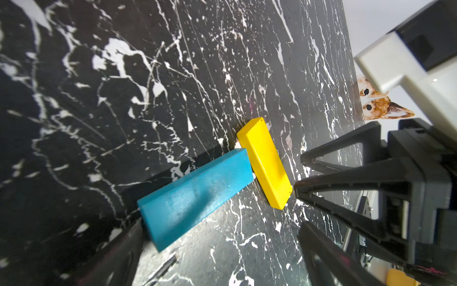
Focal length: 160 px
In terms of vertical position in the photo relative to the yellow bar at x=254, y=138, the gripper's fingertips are further down.
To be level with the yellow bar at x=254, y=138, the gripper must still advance 0.07 metres.
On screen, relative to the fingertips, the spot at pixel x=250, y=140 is higher.
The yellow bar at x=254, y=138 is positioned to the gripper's right.
